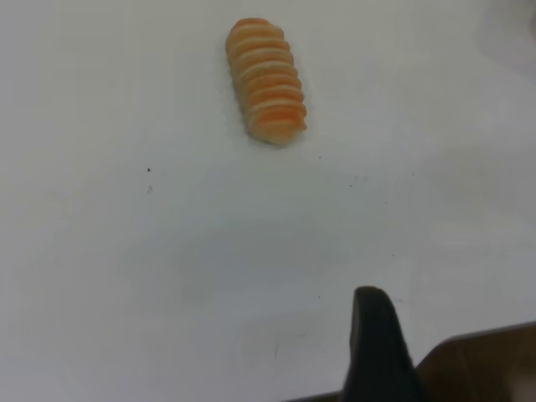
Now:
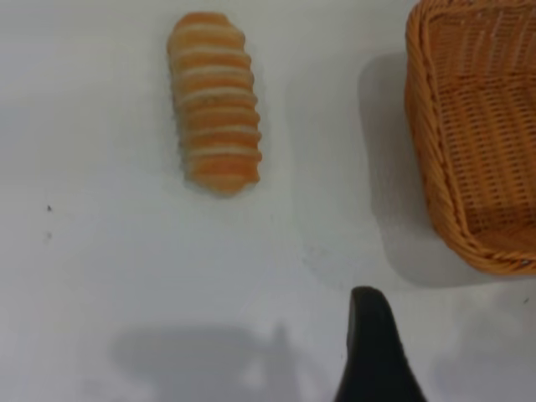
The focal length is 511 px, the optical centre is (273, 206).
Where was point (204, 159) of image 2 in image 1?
[262, 111]
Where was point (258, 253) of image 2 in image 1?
[312, 185]
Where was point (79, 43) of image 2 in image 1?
[163, 64]
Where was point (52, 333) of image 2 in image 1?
[163, 251]
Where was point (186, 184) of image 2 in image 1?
[250, 144]
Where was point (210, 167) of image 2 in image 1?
[267, 116]
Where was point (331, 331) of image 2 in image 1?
[379, 233]
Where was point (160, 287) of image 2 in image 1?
[239, 214]
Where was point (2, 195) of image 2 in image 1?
[118, 165]
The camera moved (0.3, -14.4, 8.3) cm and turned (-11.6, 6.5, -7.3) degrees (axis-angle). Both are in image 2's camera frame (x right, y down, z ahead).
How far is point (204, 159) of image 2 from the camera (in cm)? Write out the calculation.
Same point in image 1: (262, 111)
Lens distortion: small
With the camera's turn undone = (262, 111) rotated by (11.6, -6.5, 7.3) degrees = (221, -7)
Parallax in y = -7 - 159 = -166 px
Pixels from centre = -7 - 206 = -213 px
Depth = (focal length * move down - pixels from centre * move ahead) / parallax = (511 * (-14.4) - (-213) * 8.3) / (-166) = (-7358.4 - (-1767.9)) / (-166) = -5590.5 / (-166) = 33.7 cm
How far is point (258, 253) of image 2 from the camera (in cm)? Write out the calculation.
Same point in image 1: (312, 185)
Lens distortion: small
With the camera's turn undone = (312, 185) rotated by (11.6, -6.5, 7.3) degrees = (263, 81)
Parallax in y = 81 - 253 = -172 px
Pixels from centre = 81 - 206 = -125 px
Depth = (focal length * move down - pixels from centre * move ahead) / parallax = (511 * (-14.4) - (-125) * 8.3) / (-172) = (-7358.4 - (-1037.5)) / (-172) = -6320.9 / (-172) = 36.7 cm
